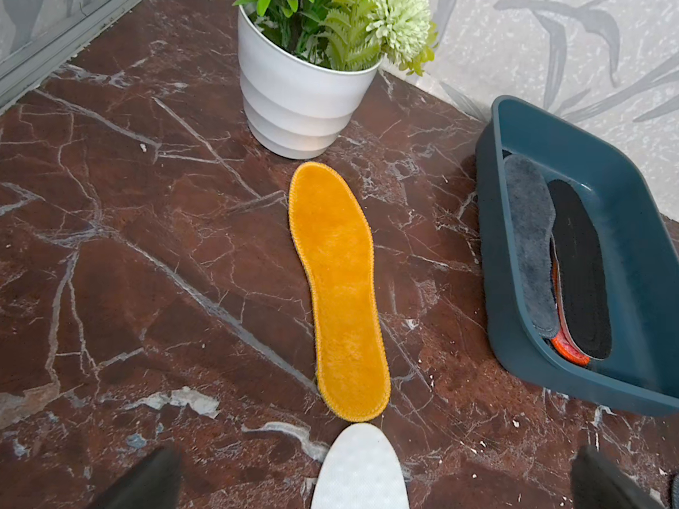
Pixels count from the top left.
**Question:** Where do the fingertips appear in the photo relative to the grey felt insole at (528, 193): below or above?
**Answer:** below

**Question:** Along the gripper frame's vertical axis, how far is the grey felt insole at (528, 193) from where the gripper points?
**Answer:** down by 2.5 inches

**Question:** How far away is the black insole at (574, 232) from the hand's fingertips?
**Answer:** ~17.6 inches

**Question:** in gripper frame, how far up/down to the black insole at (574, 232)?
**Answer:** down by 4.1 inches

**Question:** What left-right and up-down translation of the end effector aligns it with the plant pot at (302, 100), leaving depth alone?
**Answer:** left by 2.5 inches, then up by 1.8 inches

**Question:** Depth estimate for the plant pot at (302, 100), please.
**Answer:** ~12.8 inches

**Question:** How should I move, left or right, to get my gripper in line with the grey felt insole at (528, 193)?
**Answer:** right

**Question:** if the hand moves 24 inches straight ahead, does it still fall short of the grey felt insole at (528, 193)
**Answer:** no

